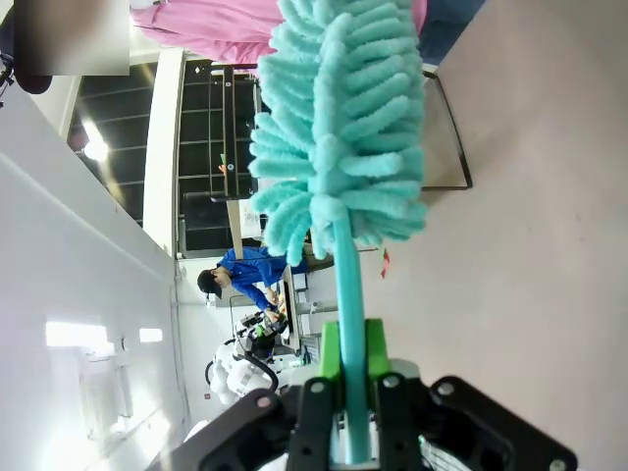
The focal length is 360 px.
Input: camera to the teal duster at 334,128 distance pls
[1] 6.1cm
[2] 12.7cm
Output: 2
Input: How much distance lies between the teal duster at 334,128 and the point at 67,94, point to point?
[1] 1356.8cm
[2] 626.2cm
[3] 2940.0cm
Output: 2
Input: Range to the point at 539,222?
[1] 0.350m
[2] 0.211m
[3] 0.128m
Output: 1
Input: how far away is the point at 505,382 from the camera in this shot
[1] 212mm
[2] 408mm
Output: 2
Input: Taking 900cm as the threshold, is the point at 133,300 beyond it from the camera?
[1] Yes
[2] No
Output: 2
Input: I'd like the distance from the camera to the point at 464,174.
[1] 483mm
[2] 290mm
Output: 1
